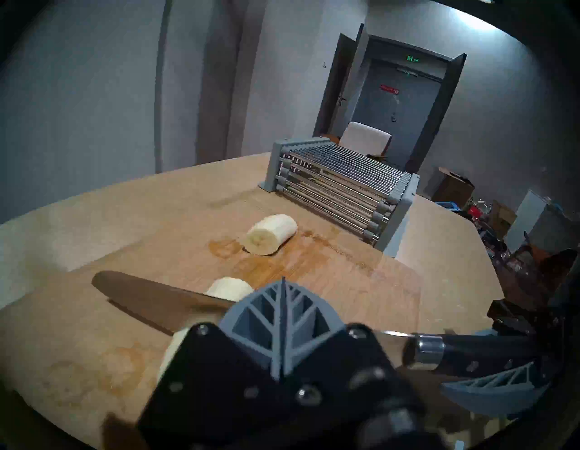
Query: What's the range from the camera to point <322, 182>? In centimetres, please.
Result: I'd say 34.8 centimetres.
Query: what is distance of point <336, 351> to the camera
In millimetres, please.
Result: Its depth is about 62 millimetres.
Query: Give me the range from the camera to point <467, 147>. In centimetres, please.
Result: The camera is 289.0 centimetres from point <467, 147>.
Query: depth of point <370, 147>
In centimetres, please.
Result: It's roughly 263.9 centimetres from the lens.
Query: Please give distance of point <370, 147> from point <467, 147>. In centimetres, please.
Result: About 170.1 centimetres.
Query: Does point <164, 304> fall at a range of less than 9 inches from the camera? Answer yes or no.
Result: yes
